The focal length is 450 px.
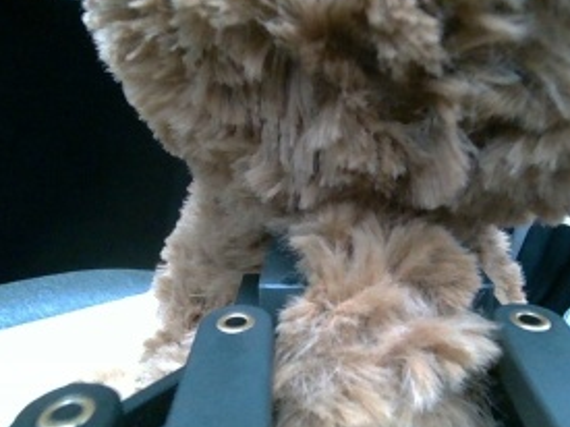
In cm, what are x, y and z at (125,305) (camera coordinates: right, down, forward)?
(-23.5, 13.7, 68.2)

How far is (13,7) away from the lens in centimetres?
99.4

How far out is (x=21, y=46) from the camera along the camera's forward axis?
103.5 cm

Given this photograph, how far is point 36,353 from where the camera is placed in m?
0.57

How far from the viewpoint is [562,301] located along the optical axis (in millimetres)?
1850

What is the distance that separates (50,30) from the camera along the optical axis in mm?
1055

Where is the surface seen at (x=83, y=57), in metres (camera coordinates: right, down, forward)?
(-0.483, -0.378, 1.122)

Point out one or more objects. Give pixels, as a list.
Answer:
- bear (378, 343)

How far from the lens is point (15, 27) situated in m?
1.01

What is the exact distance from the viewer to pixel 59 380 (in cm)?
53.7

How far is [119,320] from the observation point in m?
0.65
